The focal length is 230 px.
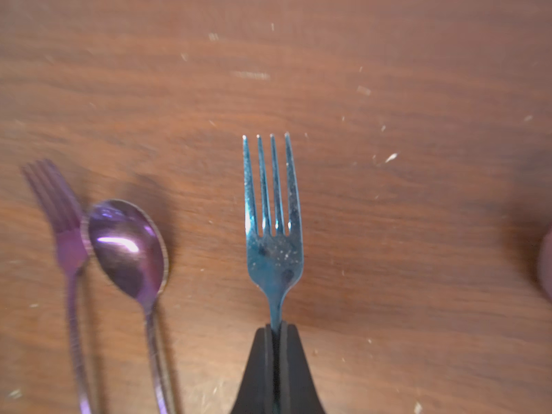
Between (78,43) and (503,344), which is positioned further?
(78,43)

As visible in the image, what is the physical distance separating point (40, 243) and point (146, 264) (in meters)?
0.083

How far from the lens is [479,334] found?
11.9 cm

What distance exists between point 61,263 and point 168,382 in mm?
91

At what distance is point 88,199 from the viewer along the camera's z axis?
0.447 feet

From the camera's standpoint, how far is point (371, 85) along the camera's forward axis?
0.134 m

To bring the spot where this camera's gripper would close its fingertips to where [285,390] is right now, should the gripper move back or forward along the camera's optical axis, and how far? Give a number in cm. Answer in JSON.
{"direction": "back", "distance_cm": 3.0}

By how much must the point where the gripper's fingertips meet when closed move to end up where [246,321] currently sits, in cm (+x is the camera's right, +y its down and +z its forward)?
(-1.1, 0.6, 2.9)

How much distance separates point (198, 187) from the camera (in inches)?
5.25

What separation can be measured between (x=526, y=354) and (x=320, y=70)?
0.551 ft

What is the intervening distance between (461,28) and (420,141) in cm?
6.3

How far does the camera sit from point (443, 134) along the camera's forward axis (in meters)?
0.129

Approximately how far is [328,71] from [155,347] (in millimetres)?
175

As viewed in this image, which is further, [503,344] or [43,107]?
[43,107]

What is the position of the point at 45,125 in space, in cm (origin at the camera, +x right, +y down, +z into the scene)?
(-15.2, -5.0, 14.3)

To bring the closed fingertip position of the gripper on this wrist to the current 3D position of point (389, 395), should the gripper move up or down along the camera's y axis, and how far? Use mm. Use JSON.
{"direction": "down", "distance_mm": 36}

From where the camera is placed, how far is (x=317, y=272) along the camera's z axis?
4.93 inches

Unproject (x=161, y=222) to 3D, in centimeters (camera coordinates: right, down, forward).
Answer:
(-6.8, 0.8, 13.3)

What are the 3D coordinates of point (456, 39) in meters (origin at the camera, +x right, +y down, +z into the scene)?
(0.097, -0.085, 0.133)

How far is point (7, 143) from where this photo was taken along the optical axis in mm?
144

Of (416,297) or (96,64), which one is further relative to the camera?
(96,64)

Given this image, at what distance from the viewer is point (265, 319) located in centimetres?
12.3

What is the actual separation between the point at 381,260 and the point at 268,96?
0.347ft

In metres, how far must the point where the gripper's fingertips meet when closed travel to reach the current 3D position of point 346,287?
0.052

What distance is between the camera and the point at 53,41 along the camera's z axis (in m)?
0.147
